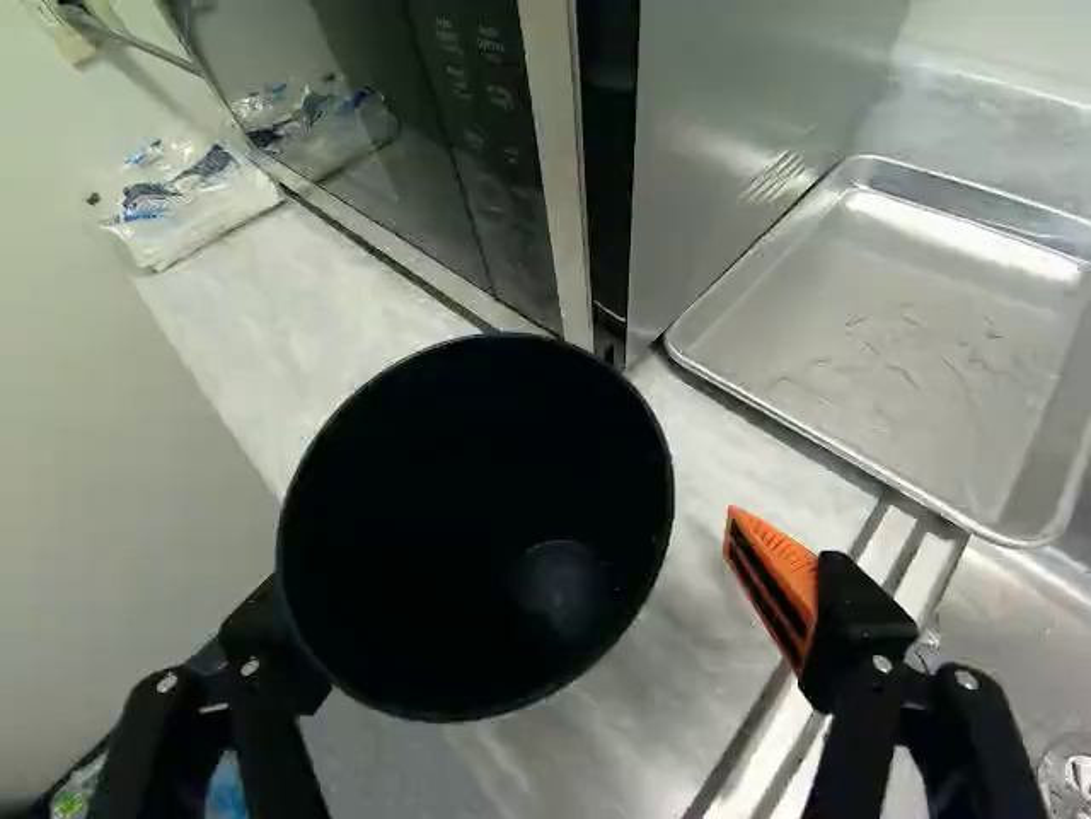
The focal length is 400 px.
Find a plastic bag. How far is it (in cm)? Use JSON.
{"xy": [186, 198], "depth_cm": 40.3}
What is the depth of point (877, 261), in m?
0.323
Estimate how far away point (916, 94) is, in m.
0.328
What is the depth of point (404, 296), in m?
0.351
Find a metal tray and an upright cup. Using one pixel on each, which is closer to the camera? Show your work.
Metal tray: at (940, 325), depth ≈ 28.3 cm
Upright cup: at (478, 529), depth ≈ 16.9 cm
Depths: 16.9 < 28.3
Closer to the camera: upright cup
